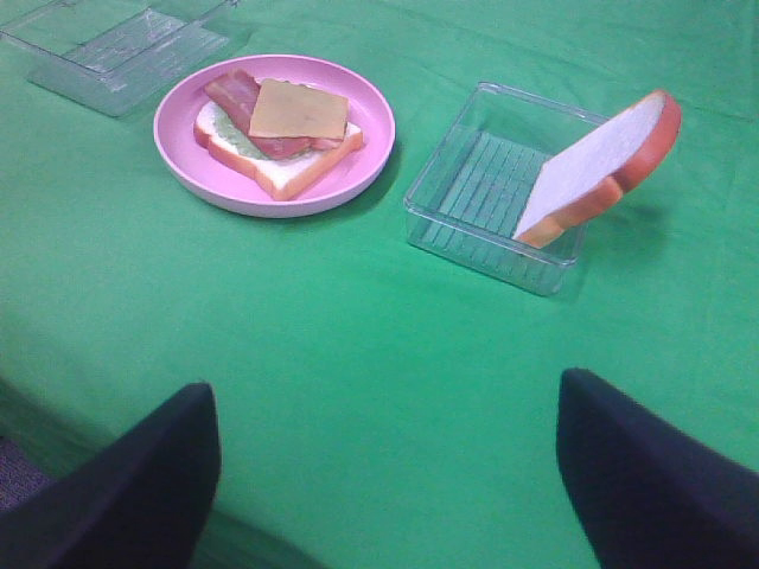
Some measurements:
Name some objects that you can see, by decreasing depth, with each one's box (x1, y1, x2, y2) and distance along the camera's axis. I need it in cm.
clear plastic basket: [0, 0, 240, 116]; 60.4 cm
bacon slice: [204, 69, 342, 160]; 52.8 cm
clear plastic basket: [404, 83, 606, 295]; 51.0 cm
pink plate: [154, 55, 395, 217]; 49.3 cm
white bread slice: [193, 101, 363, 200]; 48.0 cm
white bread slice: [514, 90, 682, 248]; 43.8 cm

